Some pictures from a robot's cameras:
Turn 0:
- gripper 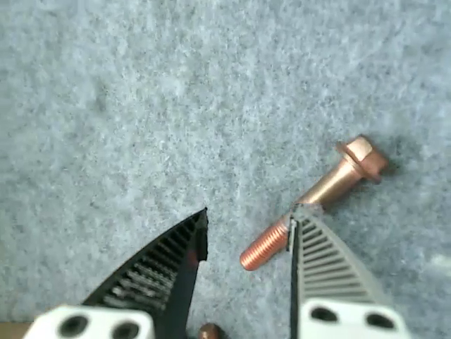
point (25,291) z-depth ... 19.0 centimetres
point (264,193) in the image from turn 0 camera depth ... 13.6 centimetres
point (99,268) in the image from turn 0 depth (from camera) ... 17.0 centimetres
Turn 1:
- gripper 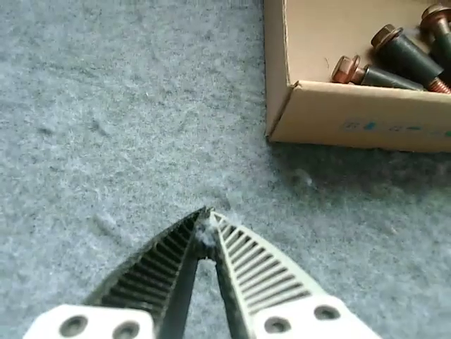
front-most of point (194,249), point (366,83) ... Point (194,249)
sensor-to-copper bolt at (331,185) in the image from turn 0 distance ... 12.1 centimetres
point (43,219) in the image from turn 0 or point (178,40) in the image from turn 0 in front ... Point (178,40) in the image from turn 0
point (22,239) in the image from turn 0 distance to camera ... 18.1 centimetres
